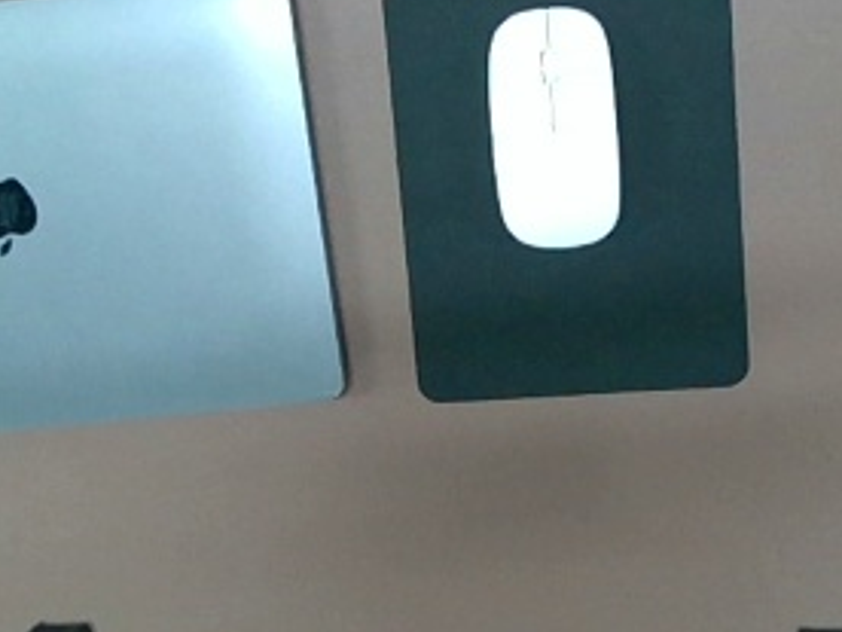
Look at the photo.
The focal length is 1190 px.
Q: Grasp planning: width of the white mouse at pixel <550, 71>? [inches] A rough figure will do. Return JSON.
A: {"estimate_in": 2}
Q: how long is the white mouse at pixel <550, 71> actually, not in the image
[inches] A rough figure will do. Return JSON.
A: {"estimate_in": 5}
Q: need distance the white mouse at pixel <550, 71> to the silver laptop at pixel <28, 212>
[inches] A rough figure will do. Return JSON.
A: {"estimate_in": 10}
